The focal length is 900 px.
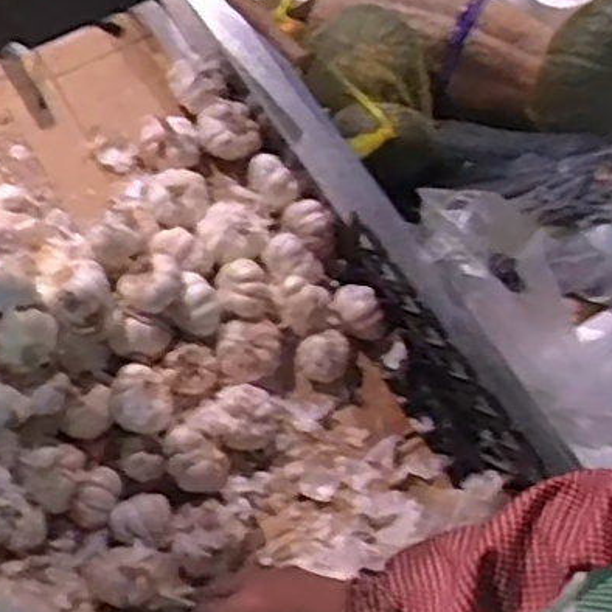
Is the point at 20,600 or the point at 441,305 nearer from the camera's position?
the point at 20,600

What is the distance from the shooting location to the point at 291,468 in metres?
0.747

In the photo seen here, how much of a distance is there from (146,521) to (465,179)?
1.403 ft

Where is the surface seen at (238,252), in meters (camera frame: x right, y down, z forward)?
(-0.060, -0.047, 0.790)

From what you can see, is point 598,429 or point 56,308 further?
point 598,429

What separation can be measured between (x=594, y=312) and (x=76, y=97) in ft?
1.781

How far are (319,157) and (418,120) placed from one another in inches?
7.21

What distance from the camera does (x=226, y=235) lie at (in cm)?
78.5

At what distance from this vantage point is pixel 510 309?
2.535 feet

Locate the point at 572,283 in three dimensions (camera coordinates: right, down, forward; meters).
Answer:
(0.249, -0.021, 0.879)

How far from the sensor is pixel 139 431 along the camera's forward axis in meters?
0.708

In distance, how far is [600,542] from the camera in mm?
476

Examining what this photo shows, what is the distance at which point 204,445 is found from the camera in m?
0.710

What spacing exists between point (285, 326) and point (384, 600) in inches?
11.60

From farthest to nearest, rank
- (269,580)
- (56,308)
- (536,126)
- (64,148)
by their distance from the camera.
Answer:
(536,126), (64,148), (56,308), (269,580)

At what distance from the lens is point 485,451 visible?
74.4cm

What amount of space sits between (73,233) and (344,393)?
282 mm

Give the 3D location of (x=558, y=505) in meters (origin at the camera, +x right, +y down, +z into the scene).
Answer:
(0.139, 0.111, 0.518)

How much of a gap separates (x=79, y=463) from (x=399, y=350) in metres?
0.286

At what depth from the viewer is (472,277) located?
762mm

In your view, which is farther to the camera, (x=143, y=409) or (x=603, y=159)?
(x=603, y=159)

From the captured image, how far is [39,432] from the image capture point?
70.4 cm

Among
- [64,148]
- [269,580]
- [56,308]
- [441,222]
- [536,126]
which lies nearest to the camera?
[269,580]
